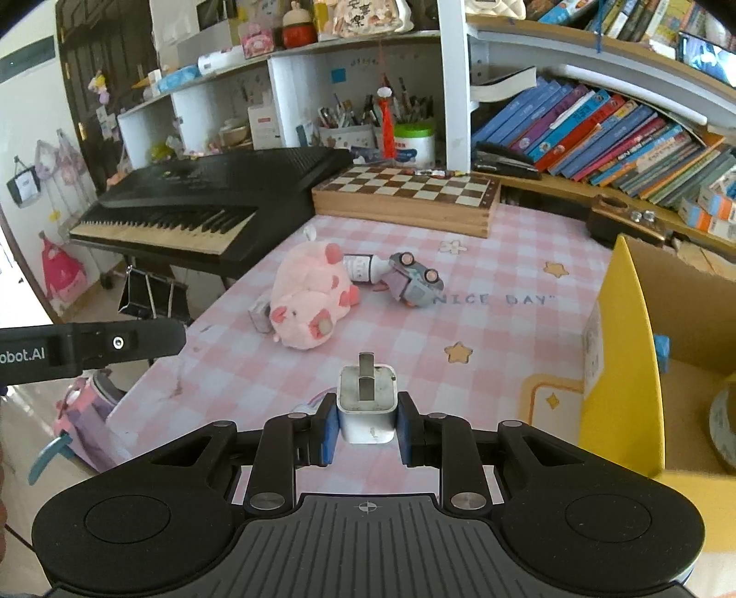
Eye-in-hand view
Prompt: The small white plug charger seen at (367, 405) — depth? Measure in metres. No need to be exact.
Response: Roughly 0.12 m.

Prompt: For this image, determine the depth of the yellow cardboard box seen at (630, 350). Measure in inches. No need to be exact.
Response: Roughly 7 in.

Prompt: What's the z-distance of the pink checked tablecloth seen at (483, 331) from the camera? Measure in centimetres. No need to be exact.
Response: Roughly 32 cm.

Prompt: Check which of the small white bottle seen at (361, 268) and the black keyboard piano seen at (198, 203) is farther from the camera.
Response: The black keyboard piano.

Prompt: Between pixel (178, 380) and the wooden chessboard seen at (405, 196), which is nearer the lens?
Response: Pixel (178, 380).

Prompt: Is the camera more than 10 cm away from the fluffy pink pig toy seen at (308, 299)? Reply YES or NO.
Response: YES.

